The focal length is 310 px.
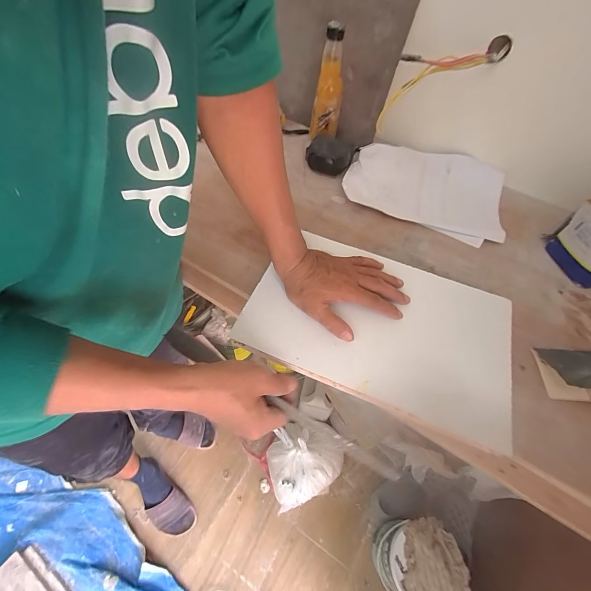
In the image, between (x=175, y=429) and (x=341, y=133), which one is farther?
(x=175, y=429)

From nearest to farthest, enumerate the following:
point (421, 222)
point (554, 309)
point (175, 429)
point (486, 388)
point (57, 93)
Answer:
point (57, 93), point (486, 388), point (554, 309), point (421, 222), point (175, 429)

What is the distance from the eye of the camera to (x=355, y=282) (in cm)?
41.0

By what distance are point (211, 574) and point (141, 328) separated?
33.87 inches

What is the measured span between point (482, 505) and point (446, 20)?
1310 mm

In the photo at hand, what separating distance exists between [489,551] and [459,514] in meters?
0.103

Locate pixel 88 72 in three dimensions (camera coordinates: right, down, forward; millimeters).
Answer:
(-121, -130, 182)

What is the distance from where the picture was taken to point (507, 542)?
0.782m

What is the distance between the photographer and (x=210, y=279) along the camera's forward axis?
0.487 metres

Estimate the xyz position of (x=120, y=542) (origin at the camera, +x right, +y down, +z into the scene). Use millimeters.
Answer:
(-488, 689, 869)

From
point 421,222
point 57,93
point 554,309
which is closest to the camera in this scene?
point 57,93

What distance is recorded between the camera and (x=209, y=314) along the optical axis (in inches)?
40.09

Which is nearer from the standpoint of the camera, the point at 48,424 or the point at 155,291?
the point at 155,291

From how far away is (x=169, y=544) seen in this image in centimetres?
88.4

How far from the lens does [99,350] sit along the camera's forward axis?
273 mm

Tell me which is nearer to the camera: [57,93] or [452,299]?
[57,93]

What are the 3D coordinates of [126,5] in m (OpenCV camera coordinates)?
(-0.101, -0.174, 0.187)

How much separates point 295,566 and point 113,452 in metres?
0.647

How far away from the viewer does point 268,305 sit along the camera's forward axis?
1.385 ft

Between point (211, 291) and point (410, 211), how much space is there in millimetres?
376

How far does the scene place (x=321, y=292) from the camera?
393mm

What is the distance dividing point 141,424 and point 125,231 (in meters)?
0.793

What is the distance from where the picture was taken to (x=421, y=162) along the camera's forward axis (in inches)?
24.81
